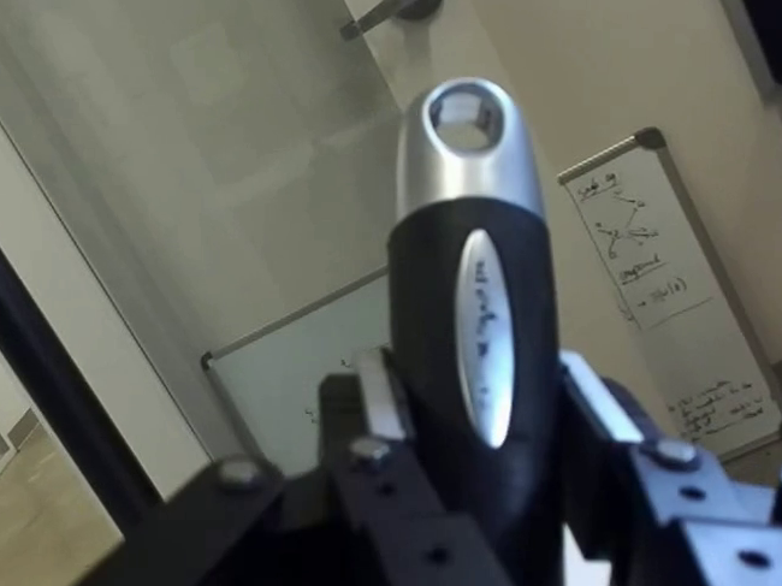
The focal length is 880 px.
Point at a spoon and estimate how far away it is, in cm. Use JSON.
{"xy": [477, 320], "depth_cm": 14.2}
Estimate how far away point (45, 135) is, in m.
1.599
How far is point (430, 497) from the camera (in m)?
0.115
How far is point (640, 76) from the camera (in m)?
1.563
